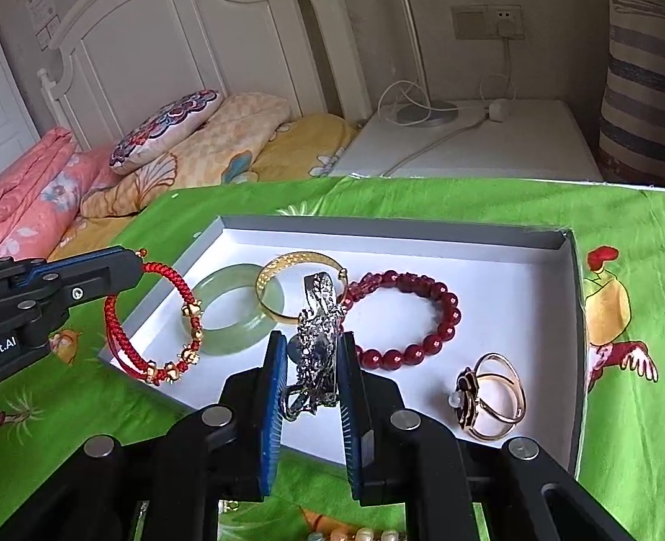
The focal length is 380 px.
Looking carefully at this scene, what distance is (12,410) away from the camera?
24.4cm

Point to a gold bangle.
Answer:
(296,286)

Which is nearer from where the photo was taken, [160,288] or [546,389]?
[546,389]

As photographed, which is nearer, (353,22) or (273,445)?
(273,445)

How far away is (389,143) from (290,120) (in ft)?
1.32

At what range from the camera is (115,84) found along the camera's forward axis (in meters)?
1.19

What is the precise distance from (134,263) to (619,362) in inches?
10.29

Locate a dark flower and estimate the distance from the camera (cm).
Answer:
(488,394), 18.4 cm

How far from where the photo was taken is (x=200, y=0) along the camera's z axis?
868 mm

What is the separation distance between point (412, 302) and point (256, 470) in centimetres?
19.3

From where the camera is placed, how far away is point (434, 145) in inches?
28.24

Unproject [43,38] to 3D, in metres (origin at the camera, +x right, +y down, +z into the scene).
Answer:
(-1.369, -1.092, 1.168)

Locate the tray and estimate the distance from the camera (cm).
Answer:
(576, 338), 16.7 cm

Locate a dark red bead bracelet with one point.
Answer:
(407, 320)

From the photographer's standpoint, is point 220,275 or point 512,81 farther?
point 512,81

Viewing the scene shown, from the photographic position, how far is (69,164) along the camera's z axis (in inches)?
38.95

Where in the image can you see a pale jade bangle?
(227, 317)

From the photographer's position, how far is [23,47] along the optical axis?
1.24 metres

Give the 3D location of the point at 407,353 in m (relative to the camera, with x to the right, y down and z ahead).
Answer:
(0.042, 0.046, 0.208)

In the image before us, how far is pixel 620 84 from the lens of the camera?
1.535 feet

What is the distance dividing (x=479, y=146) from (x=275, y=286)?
581 millimetres

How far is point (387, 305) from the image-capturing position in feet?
0.81
